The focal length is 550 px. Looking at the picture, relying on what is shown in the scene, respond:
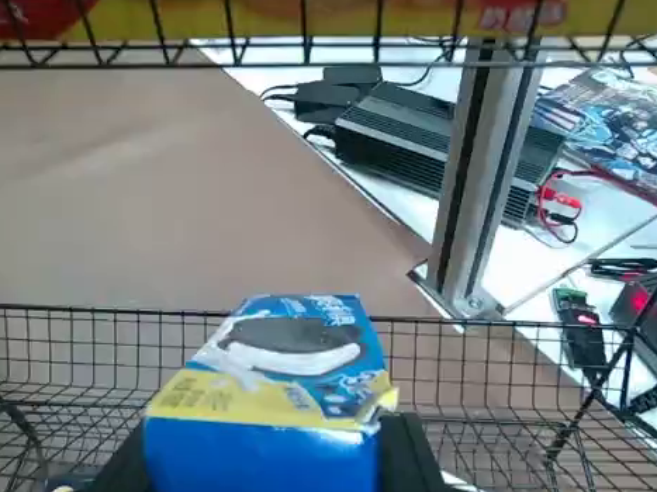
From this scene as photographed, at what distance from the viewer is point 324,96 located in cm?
78.8

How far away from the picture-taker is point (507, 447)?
0.406 m

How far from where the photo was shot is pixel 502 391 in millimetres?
452

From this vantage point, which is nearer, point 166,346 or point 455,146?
point 455,146

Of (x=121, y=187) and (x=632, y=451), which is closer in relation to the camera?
(x=632, y=451)

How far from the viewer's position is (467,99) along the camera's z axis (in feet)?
1.267

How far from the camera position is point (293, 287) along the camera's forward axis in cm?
53.7

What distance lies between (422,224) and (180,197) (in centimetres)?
28.2

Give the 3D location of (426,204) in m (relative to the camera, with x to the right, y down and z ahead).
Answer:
(0.113, -0.047, 0.633)

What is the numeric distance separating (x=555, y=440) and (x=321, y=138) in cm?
47.6

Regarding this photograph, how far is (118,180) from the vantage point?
663 millimetres

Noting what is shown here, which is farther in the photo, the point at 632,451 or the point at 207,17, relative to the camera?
the point at 632,451

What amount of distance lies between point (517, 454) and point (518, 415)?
0.039m

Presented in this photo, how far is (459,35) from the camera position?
10.4 cm

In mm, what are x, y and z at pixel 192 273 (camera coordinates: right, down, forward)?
(-139, 28, 550)

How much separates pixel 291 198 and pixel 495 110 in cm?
30.9

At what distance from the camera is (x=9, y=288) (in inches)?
21.07
